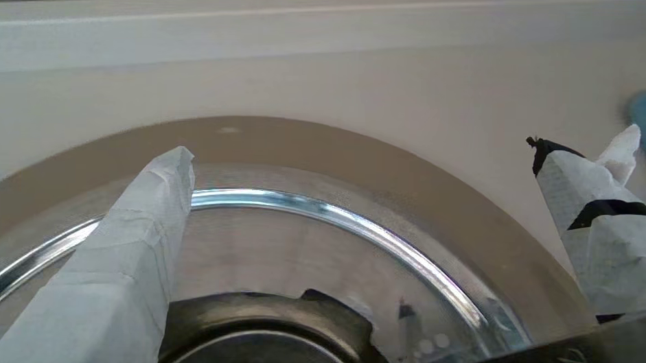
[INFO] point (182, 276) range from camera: 16.8 centimetres
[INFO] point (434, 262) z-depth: 17.9 centimetres
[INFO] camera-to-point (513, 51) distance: 24.1 centimetres
